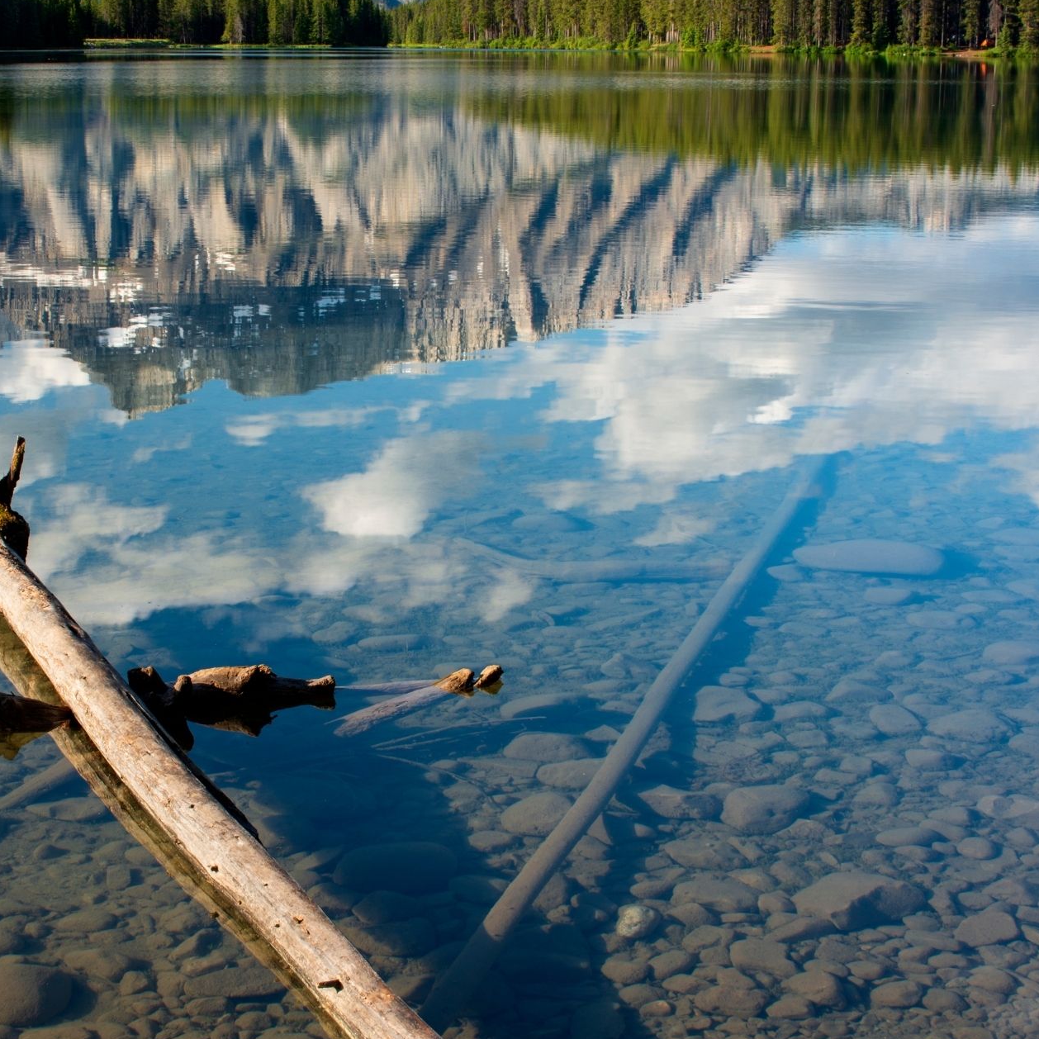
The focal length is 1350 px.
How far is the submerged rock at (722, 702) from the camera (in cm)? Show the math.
Edge pixels: (694, 704), (760, 704)
Real size ≈ 38.0 cm
Size in pixels = 760 − 694 = 66 px
Distance from the camera = focal length × real size ÷ size in pixels = 1350 × 38.0 ÷ 66 = 777.3 cm
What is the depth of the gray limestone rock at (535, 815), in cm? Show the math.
Edge pixels: (509, 832), (566, 796)
Real size ≈ 33.2 cm
Size in pixels = √((566 − 509)² + (832 − 796)²) = 67 px
Distance from the camera = focal length × real size ÷ size in pixels = 1350 × 33.2 ÷ 67 = 669.0 cm
